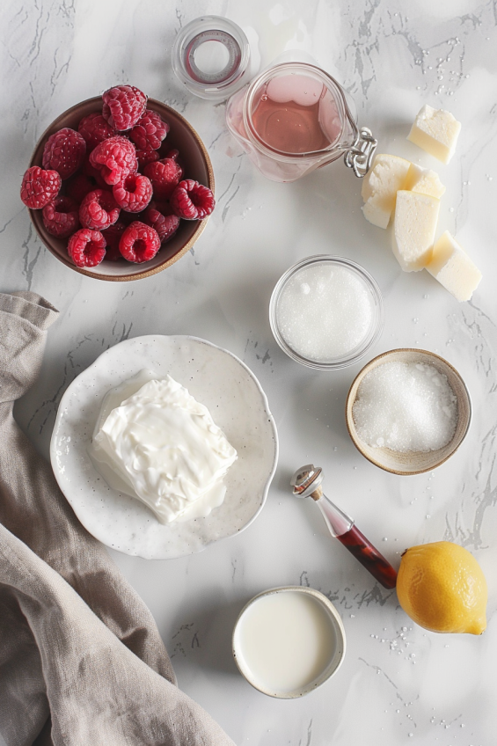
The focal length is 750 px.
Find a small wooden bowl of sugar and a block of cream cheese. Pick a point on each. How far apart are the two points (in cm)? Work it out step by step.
Small wooden bowl of sugar: pixel (408, 411), depth ≈ 53.9 cm
Block of cream cheese: pixel (162, 448), depth ≈ 51.6 cm
Gap in the image plane ≈ 17.7 cm
Depth gap = 53.9 - 51.6 = 2.3 cm
Straight-line distance = √(gap in the image plane² + depth gap²) = √(17.7² + 2.3²) = 17.8 cm
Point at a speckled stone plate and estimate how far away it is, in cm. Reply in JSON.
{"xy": [226, 412], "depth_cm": 54.3}
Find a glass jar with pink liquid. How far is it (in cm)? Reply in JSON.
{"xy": [298, 123], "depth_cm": 53.2}
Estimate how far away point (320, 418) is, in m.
0.57
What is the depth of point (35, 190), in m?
0.47
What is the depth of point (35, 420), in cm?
56.3
